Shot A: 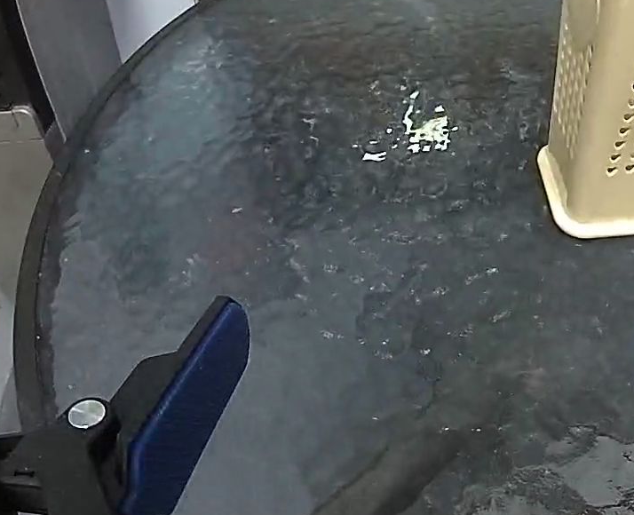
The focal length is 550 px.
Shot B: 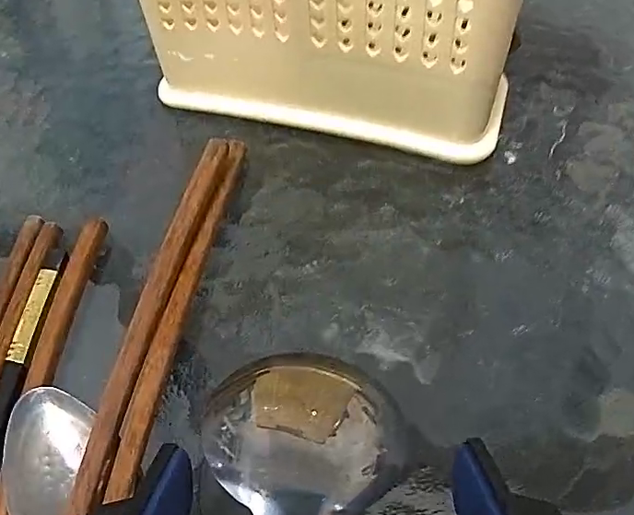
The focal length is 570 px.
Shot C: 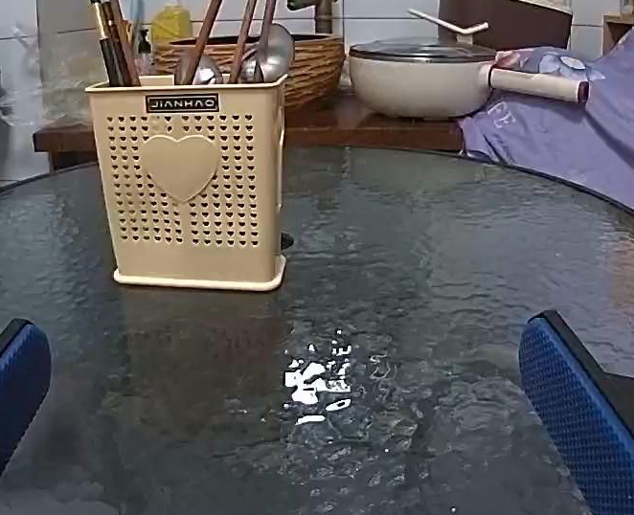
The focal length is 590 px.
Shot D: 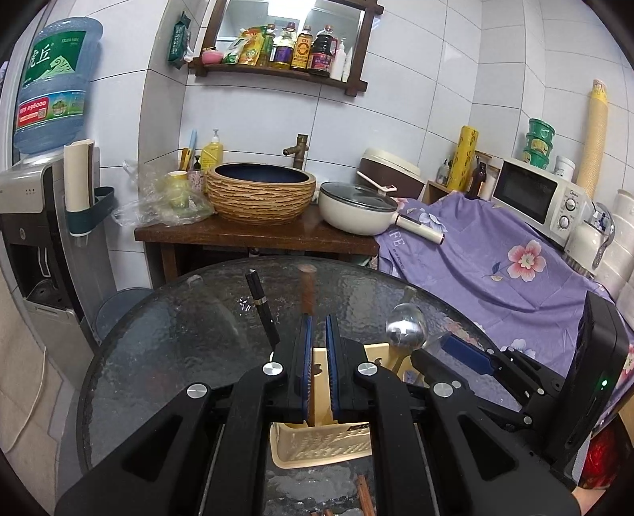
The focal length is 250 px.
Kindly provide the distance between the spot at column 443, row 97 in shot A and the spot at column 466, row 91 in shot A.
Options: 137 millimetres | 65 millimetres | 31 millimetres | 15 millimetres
15 millimetres
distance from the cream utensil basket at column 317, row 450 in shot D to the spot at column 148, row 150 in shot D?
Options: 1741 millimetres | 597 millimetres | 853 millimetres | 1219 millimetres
853 millimetres
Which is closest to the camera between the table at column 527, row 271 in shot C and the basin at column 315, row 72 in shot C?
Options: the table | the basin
the table
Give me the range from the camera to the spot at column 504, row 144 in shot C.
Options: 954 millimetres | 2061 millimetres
954 millimetres
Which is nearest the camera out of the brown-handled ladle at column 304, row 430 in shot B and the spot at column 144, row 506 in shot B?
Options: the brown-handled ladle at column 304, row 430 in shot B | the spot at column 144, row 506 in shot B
the spot at column 144, row 506 in shot B
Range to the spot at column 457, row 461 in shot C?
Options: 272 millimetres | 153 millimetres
272 millimetres
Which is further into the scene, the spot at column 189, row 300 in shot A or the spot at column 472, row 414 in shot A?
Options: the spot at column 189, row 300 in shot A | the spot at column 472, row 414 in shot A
the spot at column 189, row 300 in shot A
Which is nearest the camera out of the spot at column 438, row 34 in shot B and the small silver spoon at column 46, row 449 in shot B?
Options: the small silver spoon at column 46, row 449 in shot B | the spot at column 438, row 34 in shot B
the small silver spoon at column 46, row 449 in shot B
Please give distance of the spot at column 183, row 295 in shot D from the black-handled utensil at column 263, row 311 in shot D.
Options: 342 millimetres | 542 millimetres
342 millimetres
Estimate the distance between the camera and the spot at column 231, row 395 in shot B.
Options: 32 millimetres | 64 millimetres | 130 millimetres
130 millimetres
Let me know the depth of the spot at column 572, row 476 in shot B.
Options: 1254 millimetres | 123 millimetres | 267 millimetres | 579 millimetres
123 millimetres
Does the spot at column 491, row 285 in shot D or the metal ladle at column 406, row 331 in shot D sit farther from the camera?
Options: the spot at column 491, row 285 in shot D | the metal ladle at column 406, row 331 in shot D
the spot at column 491, row 285 in shot D
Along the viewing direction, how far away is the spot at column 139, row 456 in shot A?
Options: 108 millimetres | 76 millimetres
76 millimetres
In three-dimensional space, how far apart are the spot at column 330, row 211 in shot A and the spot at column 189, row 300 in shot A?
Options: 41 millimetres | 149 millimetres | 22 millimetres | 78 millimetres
78 millimetres
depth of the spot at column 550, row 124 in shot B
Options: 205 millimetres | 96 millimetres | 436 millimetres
205 millimetres
